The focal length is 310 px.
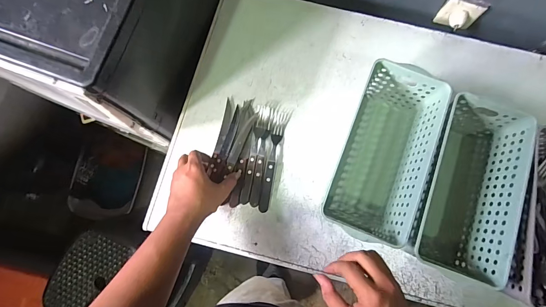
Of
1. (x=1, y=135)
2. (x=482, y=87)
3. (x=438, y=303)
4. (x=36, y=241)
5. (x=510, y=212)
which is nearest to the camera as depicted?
(x=510, y=212)

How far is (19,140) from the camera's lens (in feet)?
3.931

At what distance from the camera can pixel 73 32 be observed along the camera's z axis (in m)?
0.381

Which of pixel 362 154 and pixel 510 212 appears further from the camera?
pixel 362 154

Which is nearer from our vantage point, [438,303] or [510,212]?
[510,212]

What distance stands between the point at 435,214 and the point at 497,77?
344mm

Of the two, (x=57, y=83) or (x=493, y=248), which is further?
(x=493, y=248)

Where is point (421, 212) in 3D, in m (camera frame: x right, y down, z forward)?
(0.219, 0.087, 0.452)

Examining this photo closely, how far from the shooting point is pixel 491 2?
649 mm

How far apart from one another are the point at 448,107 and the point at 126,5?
487 millimetres

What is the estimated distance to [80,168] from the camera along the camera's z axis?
57.24 inches

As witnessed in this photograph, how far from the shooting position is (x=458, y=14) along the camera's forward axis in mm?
675

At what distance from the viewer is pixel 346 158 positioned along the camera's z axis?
577 mm

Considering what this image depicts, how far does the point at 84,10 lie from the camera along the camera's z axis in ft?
1.279

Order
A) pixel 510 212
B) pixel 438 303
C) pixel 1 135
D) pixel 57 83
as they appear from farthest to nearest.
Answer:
pixel 1 135, pixel 438 303, pixel 510 212, pixel 57 83

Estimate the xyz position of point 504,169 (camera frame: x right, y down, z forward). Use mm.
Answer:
(382, 26, 507)

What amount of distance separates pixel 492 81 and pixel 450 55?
109 mm

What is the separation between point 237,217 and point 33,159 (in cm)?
117.5

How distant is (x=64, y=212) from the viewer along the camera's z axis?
1.417m

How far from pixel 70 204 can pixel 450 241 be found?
154.2 cm

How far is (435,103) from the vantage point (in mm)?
516

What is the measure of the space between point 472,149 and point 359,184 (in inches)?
9.24

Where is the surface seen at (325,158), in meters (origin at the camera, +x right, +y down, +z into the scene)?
(0.101, 0.010, 0.590)
